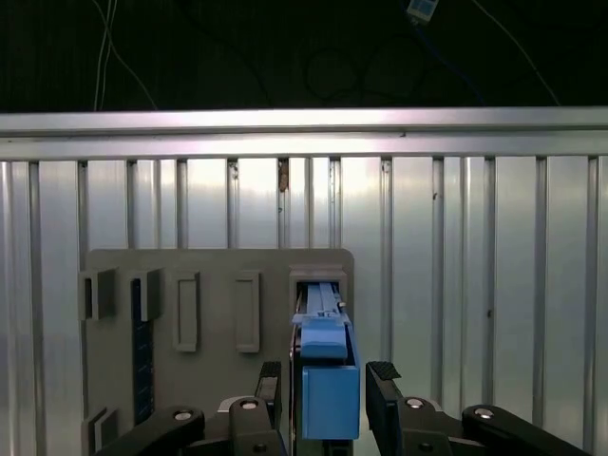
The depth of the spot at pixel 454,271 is 29.5 cm.
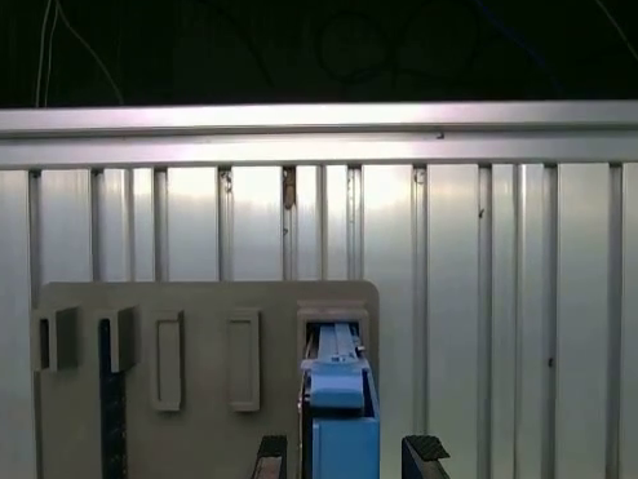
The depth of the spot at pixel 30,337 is 28.9 cm.
